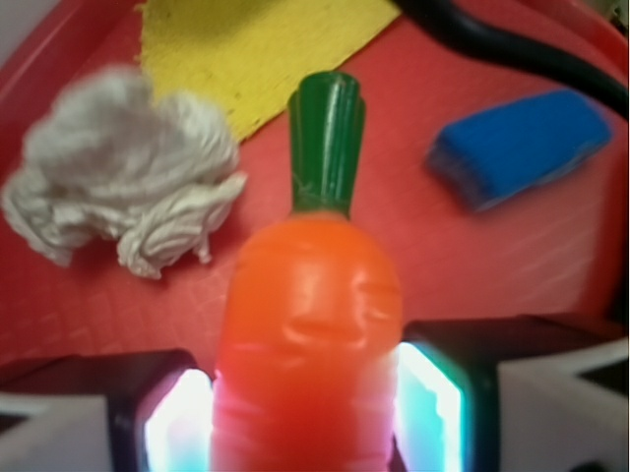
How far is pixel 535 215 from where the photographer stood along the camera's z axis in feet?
0.412

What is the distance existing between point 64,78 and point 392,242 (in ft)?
0.499

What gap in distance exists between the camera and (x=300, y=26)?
0.142 m

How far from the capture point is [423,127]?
13.4 cm

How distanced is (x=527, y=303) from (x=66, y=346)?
0.544 ft

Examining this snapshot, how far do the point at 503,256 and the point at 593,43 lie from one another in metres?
0.155

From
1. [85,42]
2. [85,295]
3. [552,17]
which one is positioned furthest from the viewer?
[552,17]

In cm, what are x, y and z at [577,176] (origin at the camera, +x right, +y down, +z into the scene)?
(12.2, -2.8, 13.2)

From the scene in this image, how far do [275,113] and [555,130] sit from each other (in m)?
0.108

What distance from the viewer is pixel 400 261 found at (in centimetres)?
11.8

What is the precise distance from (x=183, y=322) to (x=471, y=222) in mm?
112

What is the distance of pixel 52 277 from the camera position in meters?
0.110

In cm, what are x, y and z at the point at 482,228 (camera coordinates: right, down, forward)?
(7.1, -0.5, 12.3)

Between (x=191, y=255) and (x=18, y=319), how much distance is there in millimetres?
66

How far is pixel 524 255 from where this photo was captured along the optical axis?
0.121 m

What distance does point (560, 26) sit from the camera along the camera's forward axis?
0.532ft

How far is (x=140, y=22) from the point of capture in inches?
5.52

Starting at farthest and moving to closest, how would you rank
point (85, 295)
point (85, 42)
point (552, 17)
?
1. point (552, 17)
2. point (85, 42)
3. point (85, 295)

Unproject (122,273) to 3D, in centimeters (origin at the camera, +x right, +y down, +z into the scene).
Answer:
(-6.2, 1.2, 11.2)

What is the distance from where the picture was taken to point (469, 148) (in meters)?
0.111

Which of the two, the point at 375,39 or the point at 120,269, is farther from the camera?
the point at 375,39

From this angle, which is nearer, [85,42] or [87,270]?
[87,270]

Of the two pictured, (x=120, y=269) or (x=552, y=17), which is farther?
(x=552, y=17)
